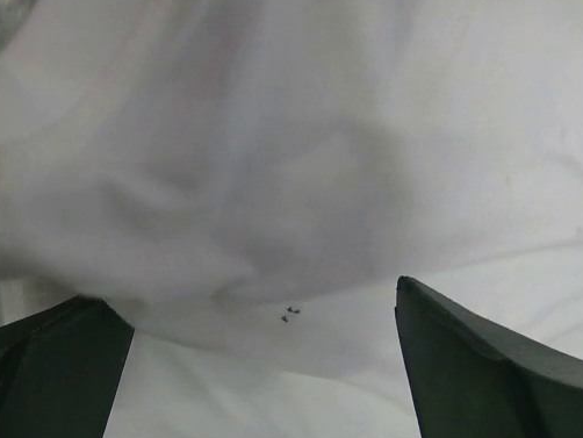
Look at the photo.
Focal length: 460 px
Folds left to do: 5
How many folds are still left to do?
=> 5 folds
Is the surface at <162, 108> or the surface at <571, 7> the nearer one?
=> The surface at <162, 108>.
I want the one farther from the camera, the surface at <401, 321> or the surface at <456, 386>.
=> The surface at <401, 321>.
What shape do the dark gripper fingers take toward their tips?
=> Tapered, like wedges
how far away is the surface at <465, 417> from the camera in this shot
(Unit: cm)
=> 9.1 centimeters.
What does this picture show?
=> A close-up of pale, softly creased fabric with two dark gripper fingers reaching in from the bottom corners.
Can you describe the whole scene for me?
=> Whitish fabric fills nearly the whole view, with soft folds and shadows across it. A few tiny dark marks sit on the cloth between two dark gripper fingers, which come in from the lower left and lower right.
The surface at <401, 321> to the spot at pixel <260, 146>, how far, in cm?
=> 7.1 centimeters.
